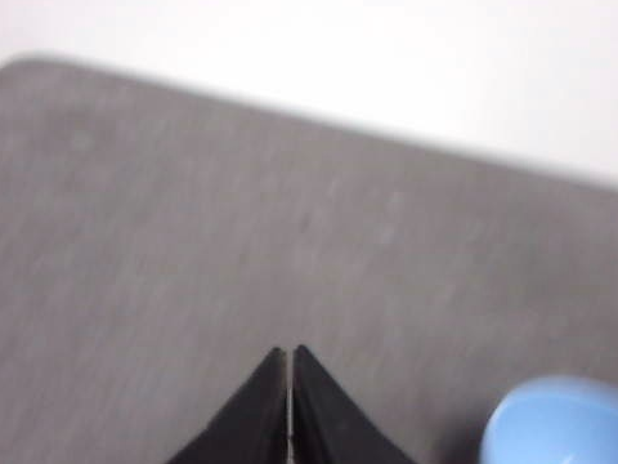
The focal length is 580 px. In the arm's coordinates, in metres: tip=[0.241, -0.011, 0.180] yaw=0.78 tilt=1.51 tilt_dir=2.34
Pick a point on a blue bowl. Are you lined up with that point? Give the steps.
Blue bowl: at (582, 456)
Going straight down, the gripper lands: below the image
Offset right in the image ≈ 0.187 m
Offset up in the image ≈ 0.136 m
Image right, in the arm's axes = (cos(yaw), sin(yaw)) = (cos(0.78), sin(0.78)) = (0.711, 0.703)
Image up, in the arm's axes = (-sin(yaw), cos(yaw)) = (-0.703, 0.711)
Move = offset right · image right + offset up · image up = 0.187 · (0.711, 0.703) + 0.136 · (-0.703, 0.711) = (0.037, 0.228) m
New position = tip + move = (0.241, -0.011) + (0.037, 0.228) = (0.278, 0.217) m
Length of the move = √(0.037² + 0.228²) = 0.231 m
Lined up (within 0.02 m)? 0.231 ≥ 0.02, so no
